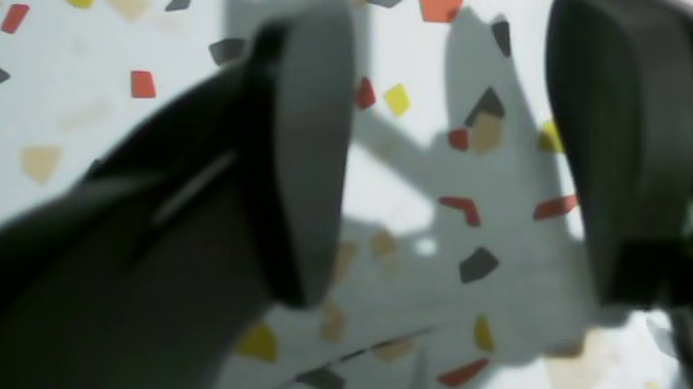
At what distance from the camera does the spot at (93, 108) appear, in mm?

224 mm

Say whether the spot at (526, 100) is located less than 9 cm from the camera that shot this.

Nope

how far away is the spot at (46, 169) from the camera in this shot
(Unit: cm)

22.8 cm

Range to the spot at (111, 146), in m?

0.221 m

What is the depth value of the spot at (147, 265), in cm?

7.7 cm

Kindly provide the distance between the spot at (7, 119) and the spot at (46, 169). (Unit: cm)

1.9 cm

